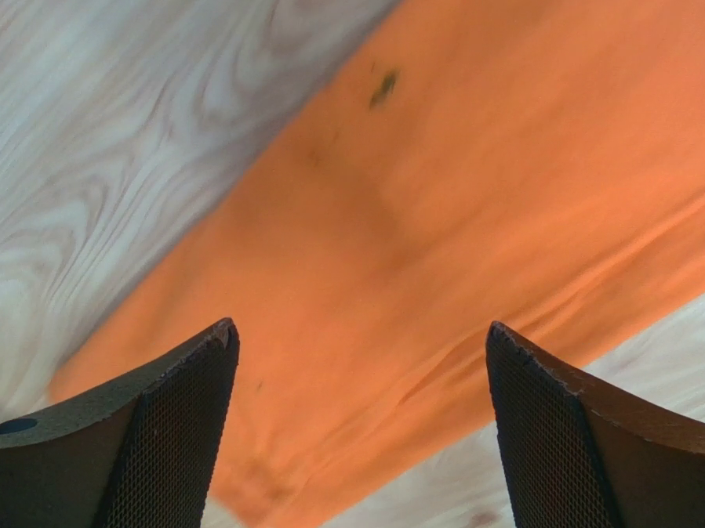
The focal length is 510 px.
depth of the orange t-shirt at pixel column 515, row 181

From where the picture was taken, the orange t-shirt at pixel column 515, row 181 is about 18.5cm away.

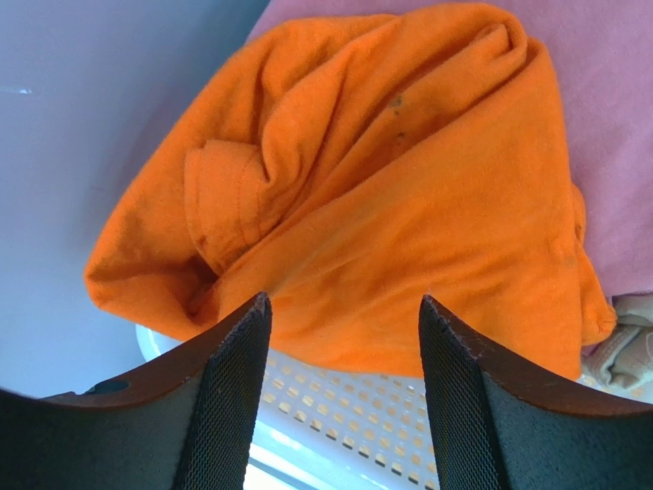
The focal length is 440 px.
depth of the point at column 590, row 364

From where the picture was taken, the point at column 590, row 364 is about 22.1cm away.

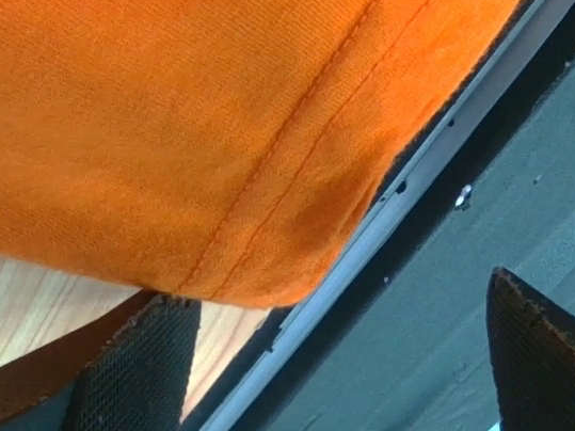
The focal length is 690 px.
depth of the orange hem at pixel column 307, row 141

From where the picture was taken, the orange hem at pixel column 307, row 141 is about 11.5cm away.

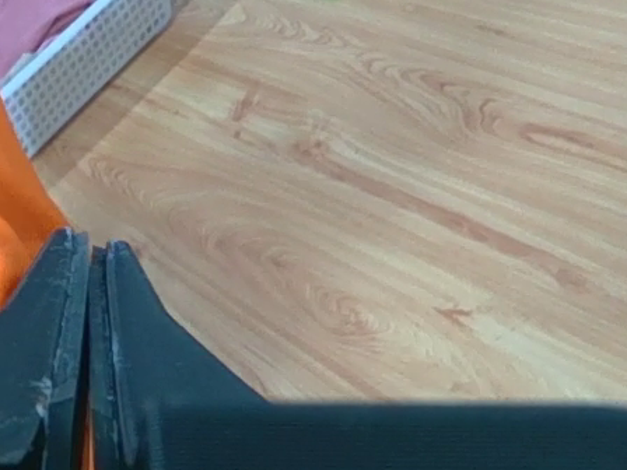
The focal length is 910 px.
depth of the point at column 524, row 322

From where the picture was taken, the point at column 524, row 322 is about 63.0cm away.

